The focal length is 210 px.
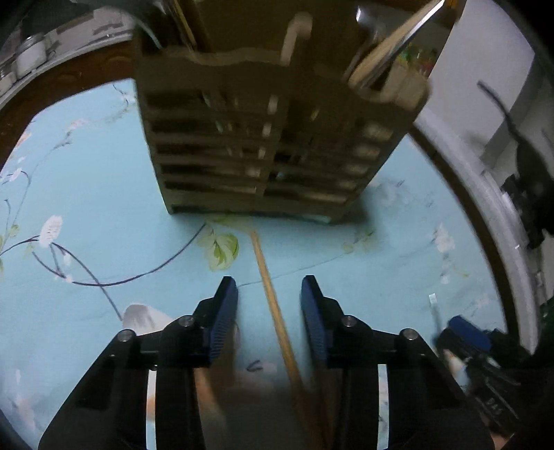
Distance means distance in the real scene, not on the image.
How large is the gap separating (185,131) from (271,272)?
4.01 inches

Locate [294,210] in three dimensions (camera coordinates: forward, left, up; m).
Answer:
(0.159, -0.021, 0.012)

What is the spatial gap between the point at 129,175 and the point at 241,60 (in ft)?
0.490

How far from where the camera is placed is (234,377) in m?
0.101

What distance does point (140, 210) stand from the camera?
5.72 inches

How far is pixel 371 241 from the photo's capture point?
0.174m

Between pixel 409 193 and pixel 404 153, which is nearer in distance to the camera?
pixel 409 193

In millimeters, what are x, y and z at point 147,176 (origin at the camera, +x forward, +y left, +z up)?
(163, 105, 44)

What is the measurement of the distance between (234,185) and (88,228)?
125mm

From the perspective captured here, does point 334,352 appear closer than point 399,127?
Yes

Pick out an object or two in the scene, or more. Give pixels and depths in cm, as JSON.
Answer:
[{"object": "wooden chopstick", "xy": [273, 305], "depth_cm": 13.0}, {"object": "slatted wooden holder", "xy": [263, 145], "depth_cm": 10.7}]

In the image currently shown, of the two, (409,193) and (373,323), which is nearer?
(373,323)

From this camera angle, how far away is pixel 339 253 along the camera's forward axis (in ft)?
0.528

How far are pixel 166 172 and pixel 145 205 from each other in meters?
0.049

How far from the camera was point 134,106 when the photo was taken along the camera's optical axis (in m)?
0.222

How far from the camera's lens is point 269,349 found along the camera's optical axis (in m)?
0.115

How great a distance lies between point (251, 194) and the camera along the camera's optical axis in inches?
5.53

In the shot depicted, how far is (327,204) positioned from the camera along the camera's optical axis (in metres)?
0.156
